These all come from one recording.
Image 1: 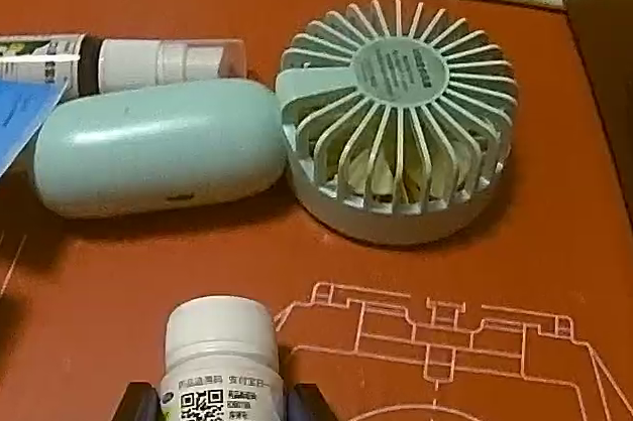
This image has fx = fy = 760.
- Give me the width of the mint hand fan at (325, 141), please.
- 0.058 m.
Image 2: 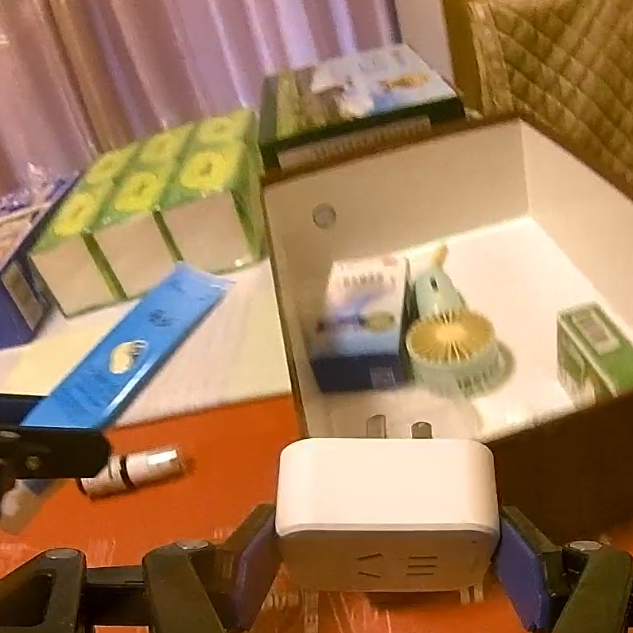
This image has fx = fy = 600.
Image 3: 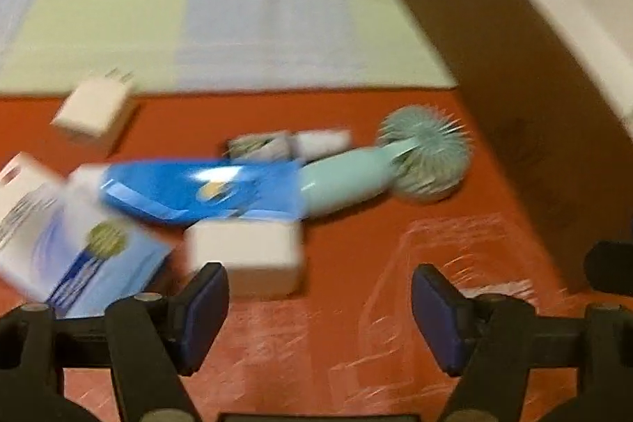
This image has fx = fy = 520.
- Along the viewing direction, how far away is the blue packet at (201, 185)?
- 0.301 m.
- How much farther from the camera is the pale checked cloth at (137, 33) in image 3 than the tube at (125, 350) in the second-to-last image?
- 0.175 m.
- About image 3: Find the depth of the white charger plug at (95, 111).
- 0.321 m.
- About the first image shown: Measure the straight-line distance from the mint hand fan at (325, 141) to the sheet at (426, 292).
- 0.046 m.
